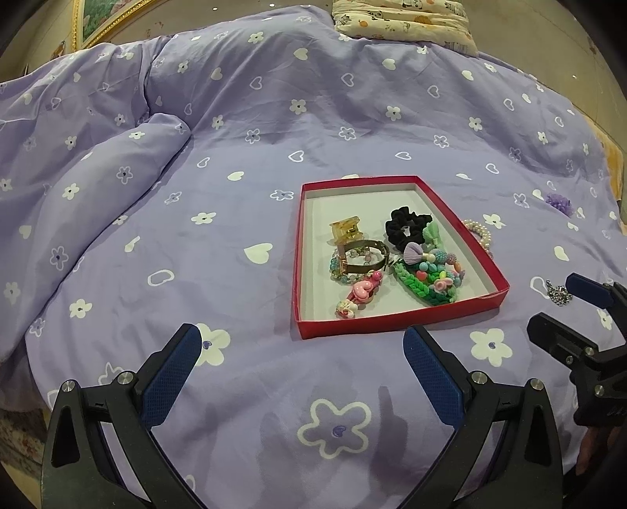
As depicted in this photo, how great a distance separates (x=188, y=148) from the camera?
23.72 inches

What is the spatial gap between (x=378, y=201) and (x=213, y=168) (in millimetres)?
390

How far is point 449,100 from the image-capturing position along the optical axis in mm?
457

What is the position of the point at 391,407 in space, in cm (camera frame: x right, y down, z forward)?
(5.2, 8.8, 11.6)

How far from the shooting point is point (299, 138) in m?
0.53

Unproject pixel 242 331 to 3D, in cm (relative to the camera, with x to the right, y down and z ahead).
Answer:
(-5.4, 6.7, 20.9)

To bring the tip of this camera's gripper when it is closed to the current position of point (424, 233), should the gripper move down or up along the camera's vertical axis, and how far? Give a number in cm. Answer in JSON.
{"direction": "up", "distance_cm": 6.3}

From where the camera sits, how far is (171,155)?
56.3 cm

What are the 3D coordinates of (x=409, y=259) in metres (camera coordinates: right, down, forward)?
(0.112, 0.001, 0.237)

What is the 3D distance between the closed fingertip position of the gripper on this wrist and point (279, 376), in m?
0.05

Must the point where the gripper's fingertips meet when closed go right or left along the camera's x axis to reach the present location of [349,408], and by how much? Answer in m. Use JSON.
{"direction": "right", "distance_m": 0.027}

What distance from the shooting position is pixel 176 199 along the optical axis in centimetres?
45.1

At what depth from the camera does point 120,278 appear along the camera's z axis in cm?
27.9

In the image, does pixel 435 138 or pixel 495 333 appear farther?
pixel 435 138

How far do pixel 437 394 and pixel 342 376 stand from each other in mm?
75

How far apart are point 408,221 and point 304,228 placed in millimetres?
145

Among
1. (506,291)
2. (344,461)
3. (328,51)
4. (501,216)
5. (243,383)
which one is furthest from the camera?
(328,51)

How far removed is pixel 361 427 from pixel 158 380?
0.361ft

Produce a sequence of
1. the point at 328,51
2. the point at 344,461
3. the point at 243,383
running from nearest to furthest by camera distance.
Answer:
1. the point at 344,461
2. the point at 243,383
3. the point at 328,51

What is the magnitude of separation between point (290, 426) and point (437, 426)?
9.0 cm

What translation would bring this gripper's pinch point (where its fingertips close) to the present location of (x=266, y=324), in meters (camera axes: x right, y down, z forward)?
(-0.033, 0.027, 0.087)

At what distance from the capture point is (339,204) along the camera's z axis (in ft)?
1.26

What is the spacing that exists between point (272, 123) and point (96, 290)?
1.726 ft

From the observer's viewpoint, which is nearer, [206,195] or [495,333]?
[495,333]

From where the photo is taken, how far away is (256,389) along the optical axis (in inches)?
5.57

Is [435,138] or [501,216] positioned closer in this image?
[501,216]

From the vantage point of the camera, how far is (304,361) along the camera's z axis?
0.501 ft
